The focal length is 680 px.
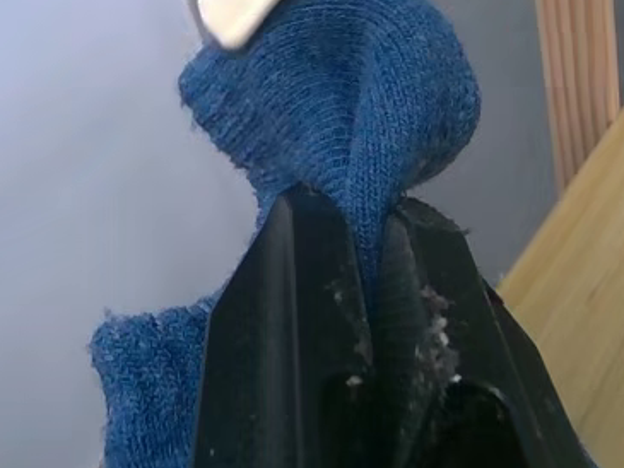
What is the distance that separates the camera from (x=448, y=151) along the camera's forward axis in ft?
0.326

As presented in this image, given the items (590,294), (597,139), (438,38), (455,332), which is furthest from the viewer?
(597,139)

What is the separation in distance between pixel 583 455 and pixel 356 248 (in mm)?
32

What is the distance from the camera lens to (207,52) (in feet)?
0.340

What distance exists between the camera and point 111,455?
0.099 metres

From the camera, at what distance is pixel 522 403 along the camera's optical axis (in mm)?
63

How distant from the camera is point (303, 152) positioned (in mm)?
98

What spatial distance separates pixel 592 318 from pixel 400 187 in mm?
296

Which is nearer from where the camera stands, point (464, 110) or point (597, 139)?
point (464, 110)

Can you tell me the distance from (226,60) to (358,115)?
0.025m

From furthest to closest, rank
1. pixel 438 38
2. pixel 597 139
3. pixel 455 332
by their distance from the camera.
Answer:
pixel 597 139 → pixel 438 38 → pixel 455 332

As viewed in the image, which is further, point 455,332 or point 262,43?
point 262,43

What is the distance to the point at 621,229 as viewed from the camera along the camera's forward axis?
0.399m

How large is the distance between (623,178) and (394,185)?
1.300 ft

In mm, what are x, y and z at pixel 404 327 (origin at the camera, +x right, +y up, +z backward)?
(10, -10, -72)

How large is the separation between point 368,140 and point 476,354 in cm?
3.5

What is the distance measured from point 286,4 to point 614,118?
449 millimetres

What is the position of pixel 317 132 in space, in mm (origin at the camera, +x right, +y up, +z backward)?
(1, 15, -97)

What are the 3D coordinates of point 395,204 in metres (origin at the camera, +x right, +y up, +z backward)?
(0.011, 0.004, -0.089)

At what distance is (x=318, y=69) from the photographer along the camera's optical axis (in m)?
0.099

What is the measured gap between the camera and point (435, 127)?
0.310 feet

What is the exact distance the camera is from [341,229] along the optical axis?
0.267 feet

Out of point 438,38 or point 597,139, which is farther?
point 597,139
